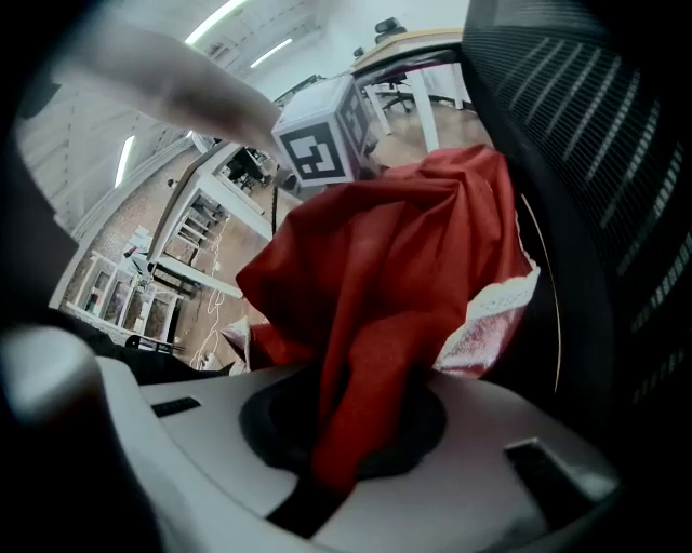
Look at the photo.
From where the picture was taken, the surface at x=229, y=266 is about 175.6 cm away.
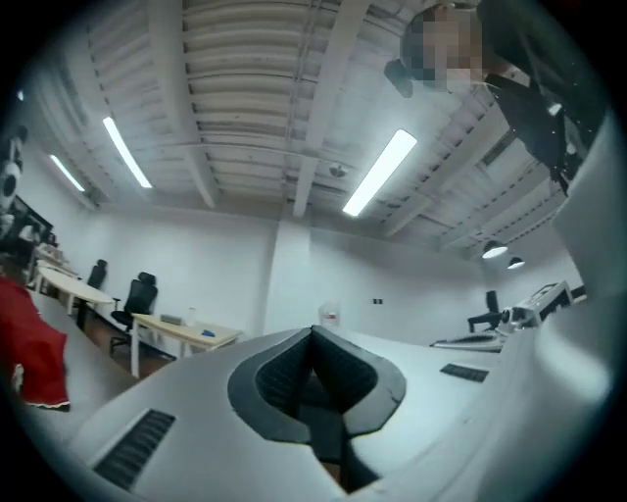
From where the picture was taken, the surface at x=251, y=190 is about 242.7 cm away.
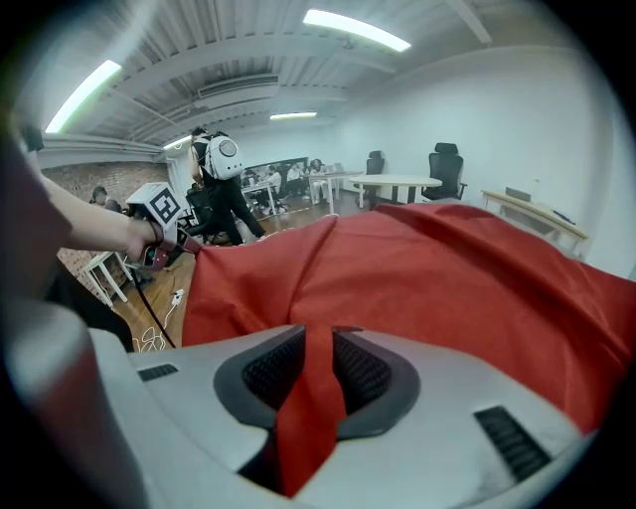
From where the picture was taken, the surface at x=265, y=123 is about 354.8 cm away.
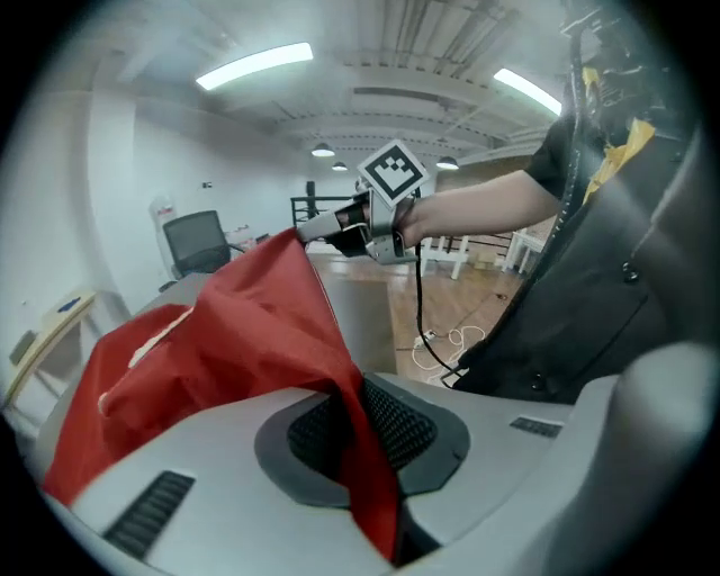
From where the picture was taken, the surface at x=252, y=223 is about 342.2 cm away.
